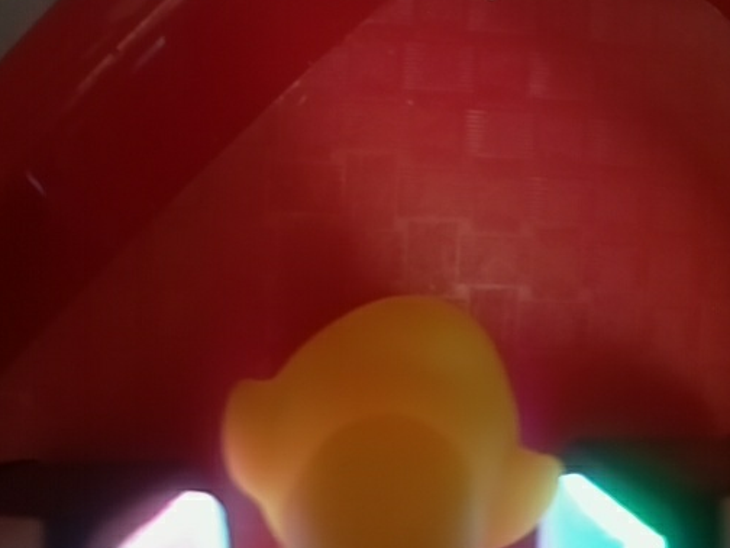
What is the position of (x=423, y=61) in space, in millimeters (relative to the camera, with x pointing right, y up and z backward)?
(8, 31, -71)

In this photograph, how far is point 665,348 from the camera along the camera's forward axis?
72 mm

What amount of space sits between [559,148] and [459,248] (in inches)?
0.84

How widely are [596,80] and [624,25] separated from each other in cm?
1.0

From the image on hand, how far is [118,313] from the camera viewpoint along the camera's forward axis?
0.07 metres

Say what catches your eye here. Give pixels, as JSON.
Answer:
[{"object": "yellow duck", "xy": [378, 479]}]

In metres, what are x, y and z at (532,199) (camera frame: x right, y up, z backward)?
(0.025, 0.011, -0.071)

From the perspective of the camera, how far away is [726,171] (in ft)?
0.24

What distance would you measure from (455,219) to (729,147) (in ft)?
0.15

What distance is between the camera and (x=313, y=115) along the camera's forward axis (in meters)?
0.07

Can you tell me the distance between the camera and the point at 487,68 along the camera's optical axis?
0.233ft

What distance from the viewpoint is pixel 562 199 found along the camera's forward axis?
7.2 cm

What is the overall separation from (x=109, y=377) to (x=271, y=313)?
2.4 centimetres

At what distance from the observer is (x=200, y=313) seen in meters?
0.07

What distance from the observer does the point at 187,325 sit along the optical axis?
0.222 feet
